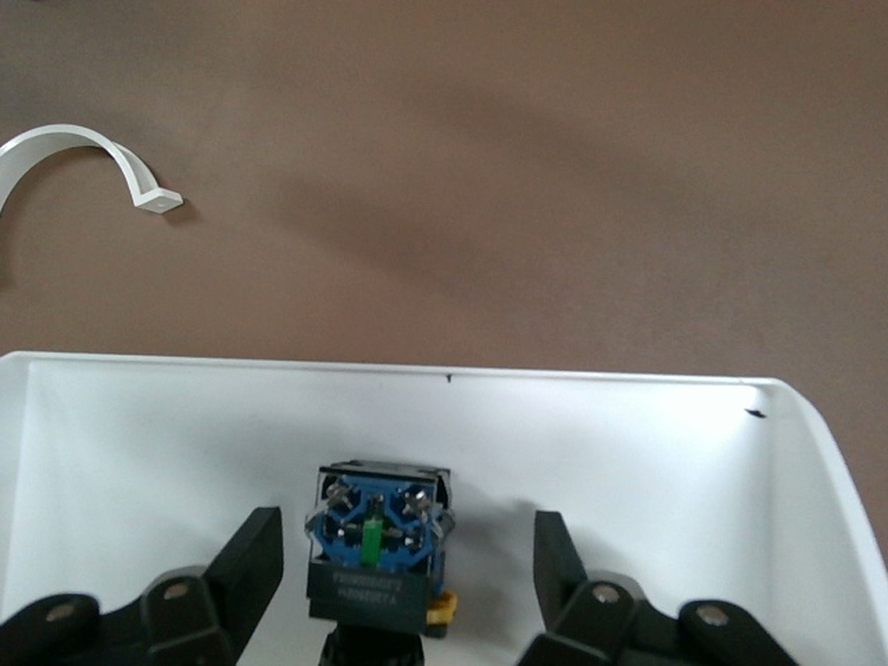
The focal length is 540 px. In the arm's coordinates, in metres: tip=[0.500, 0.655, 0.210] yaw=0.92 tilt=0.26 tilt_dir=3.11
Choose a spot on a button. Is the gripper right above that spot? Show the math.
Button: at (373, 544)
Going straight down, the gripper lands at: (412, 530)
Offset right in the picture ≈ -0.005 m
Offset up in the picture ≈ 0.001 m
Picture right, in the arm's axes = (cos(yaw), sin(yaw)) = (cos(0.92), sin(0.92)) = (0.606, 0.796)
Picture up, in the arm's axes = (-sin(yaw), cos(yaw)) = (-0.796, 0.606)
Move = offset right × picture right + offset up × picture up = -0.005 × (0.606, 0.796) + 0.001 × (-0.796, 0.606) = (-0.004, -0.003) m
Target = tip + move = (0.500, 0.655) + (-0.004, -0.003) = (0.496, 0.652) m
Length of the move = √((-0.004)² + (-0.003)²) = 0.005 m
Lined up (within 0.02 m)? 0.005 < 0.02, so yes
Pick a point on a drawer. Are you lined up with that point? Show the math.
Drawer: at (666, 444)
Going straight down, the gripper lands at: (412, 530)
Offset right in the picture ≈ 0.078 m
Offset up in the picture ≈ 0.025 m
Picture right, in the arm's axes = (cos(yaw), sin(yaw)) = (cos(0.92), sin(0.92)) = (0.606, 0.796)
Picture up, in the arm's axes = (-sin(yaw), cos(yaw)) = (-0.796, 0.606)
Move = offset right × picture right + offset up × picture up = 0.078 × (0.606, 0.796) + 0.025 × (-0.796, 0.606) = (0.027, 0.077) m
Target = tip + move = (0.500, 0.655) + (0.027, 0.077) = (0.527, 0.732) m
Length of the move = √(0.027² + 0.077²) = 0.082 m
Lined up (within 0.02 m)? 0.082 ≥ 0.02, so no
